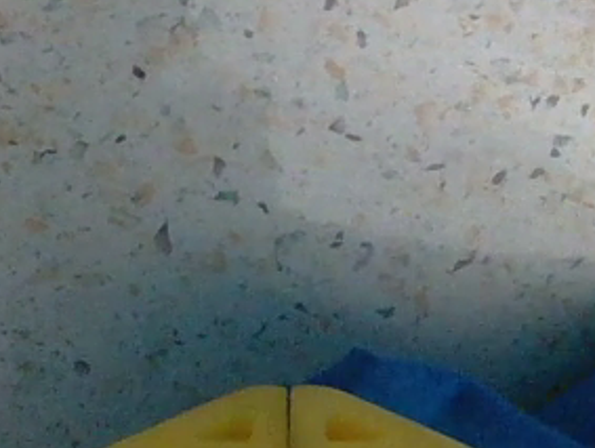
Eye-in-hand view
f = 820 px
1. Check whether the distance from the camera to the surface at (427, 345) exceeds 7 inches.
No.
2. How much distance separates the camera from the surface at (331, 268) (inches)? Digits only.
4.7
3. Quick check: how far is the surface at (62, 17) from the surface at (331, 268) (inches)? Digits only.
2.0
